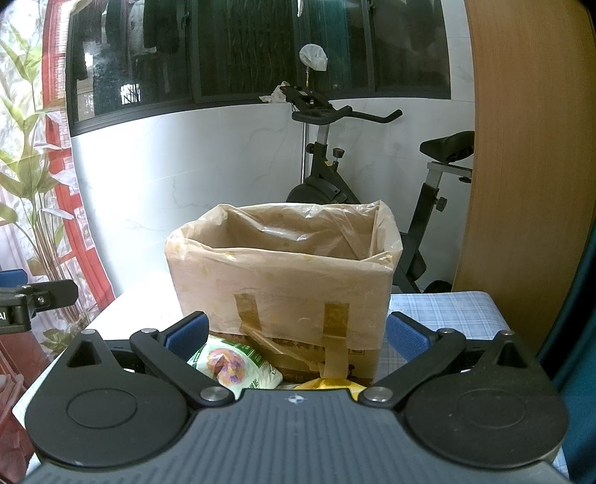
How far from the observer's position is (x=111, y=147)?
0.976m

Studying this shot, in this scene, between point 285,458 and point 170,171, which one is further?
point 170,171

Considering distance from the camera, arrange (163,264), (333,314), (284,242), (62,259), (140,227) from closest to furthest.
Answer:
1. (333,314)
2. (284,242)
3. (62,259)
4. (140,227)
5. (163,264)

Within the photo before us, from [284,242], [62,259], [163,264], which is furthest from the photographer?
[163,264]

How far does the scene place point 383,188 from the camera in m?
1.371

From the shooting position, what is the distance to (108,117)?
0.985m

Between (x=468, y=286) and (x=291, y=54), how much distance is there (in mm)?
1706

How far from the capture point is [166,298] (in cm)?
63.1

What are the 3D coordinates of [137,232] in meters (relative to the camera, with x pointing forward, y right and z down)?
(1.167, -0.744, -0.062)

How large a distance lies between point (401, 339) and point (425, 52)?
1.383 meters

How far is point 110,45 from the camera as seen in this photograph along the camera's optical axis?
0.884m

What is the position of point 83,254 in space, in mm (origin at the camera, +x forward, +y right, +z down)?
(716, -687, 28)

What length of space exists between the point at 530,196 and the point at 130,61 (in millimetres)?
1652

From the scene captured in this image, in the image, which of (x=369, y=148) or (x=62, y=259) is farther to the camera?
(x=369, y=148)

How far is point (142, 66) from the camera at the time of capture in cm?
103.8

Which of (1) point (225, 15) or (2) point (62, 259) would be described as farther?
(1) point (225, 15)

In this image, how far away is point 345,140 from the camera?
4.792 ft

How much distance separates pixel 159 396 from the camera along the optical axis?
5.1cm

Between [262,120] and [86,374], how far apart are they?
157.8 cm

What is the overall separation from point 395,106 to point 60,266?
1479mm

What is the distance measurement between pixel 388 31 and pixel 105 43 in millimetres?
1459

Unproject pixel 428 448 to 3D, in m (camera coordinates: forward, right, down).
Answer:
(0.037, 0.024, 0.037)

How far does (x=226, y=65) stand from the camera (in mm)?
1308
